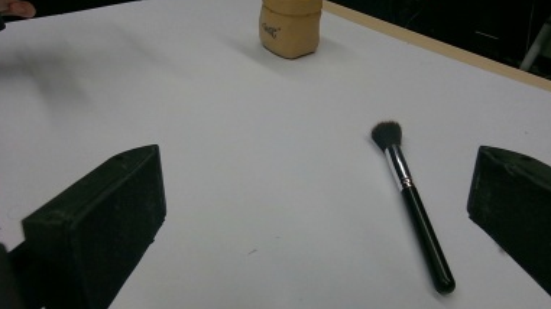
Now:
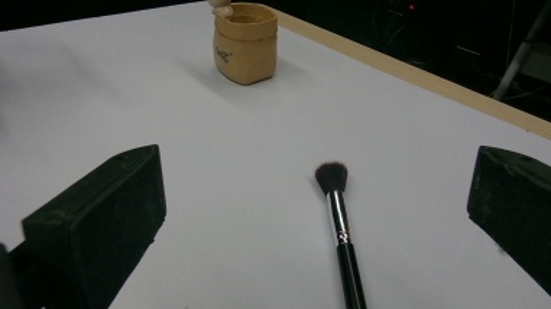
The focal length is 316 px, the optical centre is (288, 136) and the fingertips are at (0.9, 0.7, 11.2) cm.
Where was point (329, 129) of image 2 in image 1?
[376, 96]
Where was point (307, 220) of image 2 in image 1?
[369, 170]
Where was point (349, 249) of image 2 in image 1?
[413, 192]
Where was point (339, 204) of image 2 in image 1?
[398, 155]
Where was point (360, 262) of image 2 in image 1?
[423, 204]
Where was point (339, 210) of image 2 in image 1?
[398, 160]
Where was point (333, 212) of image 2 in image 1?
[393, 163]
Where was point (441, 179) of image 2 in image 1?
[487, 139]
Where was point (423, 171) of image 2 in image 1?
[468, 131]
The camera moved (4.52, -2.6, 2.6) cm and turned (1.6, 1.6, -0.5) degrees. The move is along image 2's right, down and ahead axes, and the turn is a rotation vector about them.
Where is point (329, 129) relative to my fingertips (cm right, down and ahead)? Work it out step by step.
Same point in image 1: (376, 96)
Lens distortion: small
With the camera's turn undone = (376, 96) rotated by (-1.6, -1.6, 0.5) degrees = (367, 106)
Disparity in x = 367 - 329 = 38 px
Pixels from centre = 367 - 288 = 79 px
Depth = (focal length * move right - pixels from centre * move ahead) / disparity = (316 * 4.52 - 79 * 2.6) / 38 = (1428.32 - 205.4) / 38 = 1222.92 / 38 = 32.2 cm
Right of the camera = (x - centre x) * depth / focal length = (329 - 288) * 32.2 / 316 = 4.2 cm
Down from the camera = (y - centre y) * depth / focal length = (129 - 136) * 32.2 / 316 = -0.7 cm
Offset = (right, down, depth) - fingertips = (4.2, -0.7, 32.2) - (0.9, 0.7, 11.2) = (3.3, -1.4, 21.0) cm
Is that point where the fingertips would close? no
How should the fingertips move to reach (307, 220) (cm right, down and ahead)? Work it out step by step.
Same point in image 1: (369, 170)
Lens distortion: small
With the camera's turn undone = (369, 170) rotated by (-1.6, -1.6, 0.5) degrees = (360, 179)
Disparity in x = 360 - 307 = 53 px
Pixels from centre = 360 - 288 = 72 px
Depth = (focal length * move right - pixels from centre * move ahead) / disparity = (316 * 4.52 - 72 * 2.6) / 53 = (1428.32 - 187.2) / 53 = 1241.12 / 53 = 23.4 cm
Right of the camera = (x - centre x) * depth / focal length = (307 - 288) * 23.4 / 316 = 1.4 cm
Down from the camera = (y - centre y) * depth / focal length = (220 - 136) * 23.4 / 316 = 6.2 cm
Offset = (right, down, depth) - fingertips = (1.4, 6.2, 23.4) - (0.9, 0.7, 11.2) = (0.5, 5.5, 12.2) cm
Is that point where the fingertips would close? no
